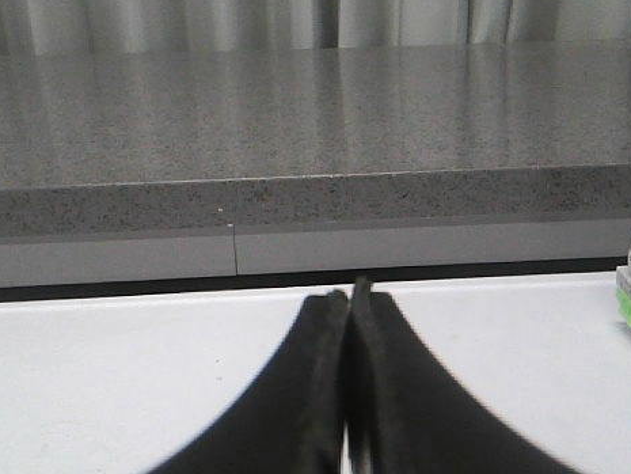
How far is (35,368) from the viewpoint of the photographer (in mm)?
466

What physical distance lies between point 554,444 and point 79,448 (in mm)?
265

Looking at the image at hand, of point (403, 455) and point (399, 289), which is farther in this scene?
point (399, 289)

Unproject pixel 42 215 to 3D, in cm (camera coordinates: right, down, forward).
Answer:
(-20.6, -1.7, 51.7)

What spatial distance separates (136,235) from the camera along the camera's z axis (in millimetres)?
539

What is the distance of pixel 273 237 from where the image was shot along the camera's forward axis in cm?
54.1

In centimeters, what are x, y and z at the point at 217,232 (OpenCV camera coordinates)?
(-7.7, -0.4, 53.3)

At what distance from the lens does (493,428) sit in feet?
0.24

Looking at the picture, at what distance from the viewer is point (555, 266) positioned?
0.56 metres

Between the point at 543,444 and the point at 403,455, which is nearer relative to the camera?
the point at 403,455

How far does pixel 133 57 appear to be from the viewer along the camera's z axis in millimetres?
1071

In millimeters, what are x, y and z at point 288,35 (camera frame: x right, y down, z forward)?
(-47, -342, 1115)

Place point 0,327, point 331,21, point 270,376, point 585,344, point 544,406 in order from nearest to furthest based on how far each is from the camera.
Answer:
1. point 270,376
2. point 544,406
3. point 585,344
4. point 0,327
5. point 331,21

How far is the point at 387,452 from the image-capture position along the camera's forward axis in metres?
0.07

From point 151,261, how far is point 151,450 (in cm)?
19.2

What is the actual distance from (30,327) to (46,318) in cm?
1.4

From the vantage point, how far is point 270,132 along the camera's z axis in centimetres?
62.4

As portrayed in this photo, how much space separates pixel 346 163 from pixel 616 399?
0.834 feet

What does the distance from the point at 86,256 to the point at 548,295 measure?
1.203 ft

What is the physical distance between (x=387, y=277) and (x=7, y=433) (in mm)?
295

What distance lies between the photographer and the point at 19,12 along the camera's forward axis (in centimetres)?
110.0

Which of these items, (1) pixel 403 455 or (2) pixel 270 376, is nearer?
(1) pixel 403 455

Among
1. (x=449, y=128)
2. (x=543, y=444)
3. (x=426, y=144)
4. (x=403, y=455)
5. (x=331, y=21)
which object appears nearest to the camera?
(x=403, y=455)
